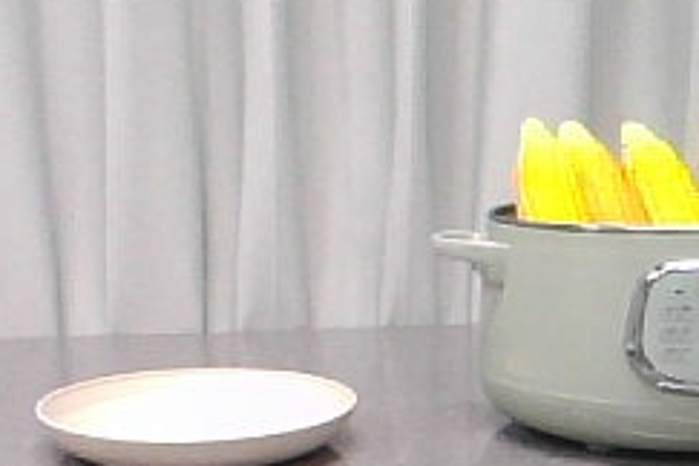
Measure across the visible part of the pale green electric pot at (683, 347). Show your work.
Physical span ≈ 12.3 cm
Edges: (681, 228), (685, 449)
Apparent span = sqrt((685 - 681)^2 + (449 - 228)^2) = 221 px
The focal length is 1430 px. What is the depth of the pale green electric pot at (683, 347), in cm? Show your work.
Distance = focal length * physical span / apparent span = 1430 * 12.3 / 221 = 79.6 cm
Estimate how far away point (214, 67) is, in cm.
123.9
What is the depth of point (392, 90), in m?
1.23
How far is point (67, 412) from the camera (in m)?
0.91
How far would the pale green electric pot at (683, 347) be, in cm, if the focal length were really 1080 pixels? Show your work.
Distance = focal length * physical span / apparent span = 1080 * 12.3 / 221 = 60.1 cm
